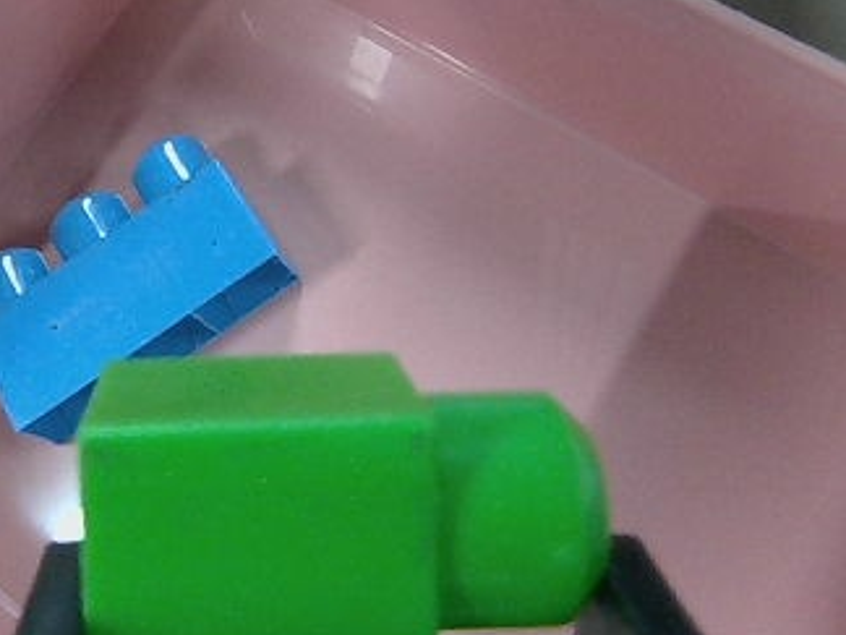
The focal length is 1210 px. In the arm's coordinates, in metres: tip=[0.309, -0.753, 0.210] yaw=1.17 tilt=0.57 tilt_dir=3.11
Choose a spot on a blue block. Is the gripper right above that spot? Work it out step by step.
Blue block: at (155, 280)
Going straight down, the gripper lands at: (340, 599)
Offset right in the image ≈ -0.080 m
Offset up in the image ≈ 0.105 m
Image right, in the arm's axes = (cos(yaw), sin(yaw)) = (cos(1.17), sin(1.17)) = (0.390, 0.921)
Image up, in the arm's axes = (-sin(yaw), cos(yaw)) = (-0.921, 0.390)
Move = offset right · image right + offset up · image up = -0.080 · (0.390, 0.921) + 0.105 · (-0.921, 0.390) = (-0.128, -0.033) m
New position = tip + move = (0.309, -0.753) + (-0.128, -0.033) = (0.181, -0.786) m
Distance to move = √((-0.128)² + (-0.033)²) = 0.132 m
Lined up (within 0.02 m)? 0.132 ≥ 0.02, so no
